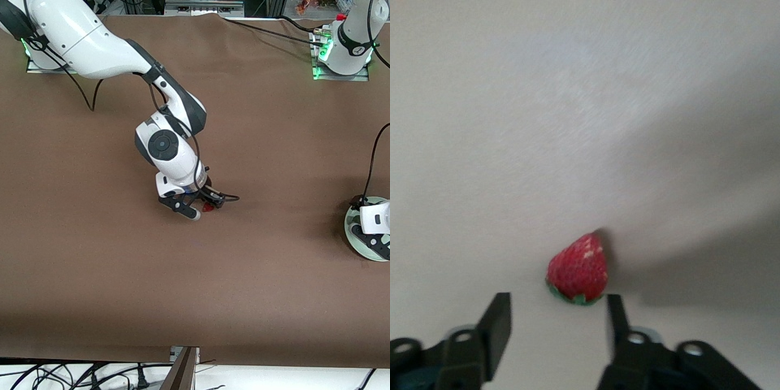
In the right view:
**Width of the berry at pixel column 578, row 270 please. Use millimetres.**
Looks like 36 millimetres.

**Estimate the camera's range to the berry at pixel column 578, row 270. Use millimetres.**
Somewhere near 166 millimetres.

